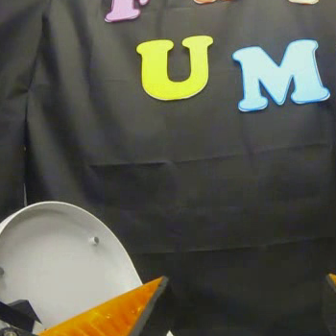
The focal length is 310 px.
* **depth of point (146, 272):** 113 cm
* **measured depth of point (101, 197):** 118 cm
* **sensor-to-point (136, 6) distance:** 132 cm
